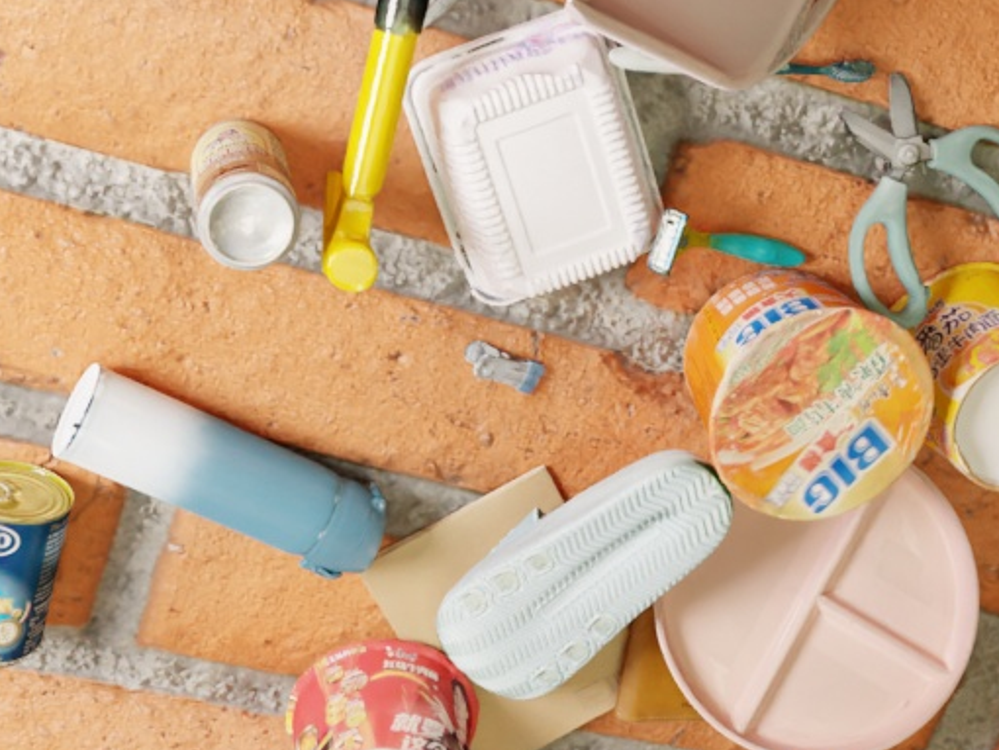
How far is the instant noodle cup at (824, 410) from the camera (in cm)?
118.1
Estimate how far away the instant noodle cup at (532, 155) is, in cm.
111.4
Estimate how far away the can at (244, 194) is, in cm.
105.0
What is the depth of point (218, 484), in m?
1.121
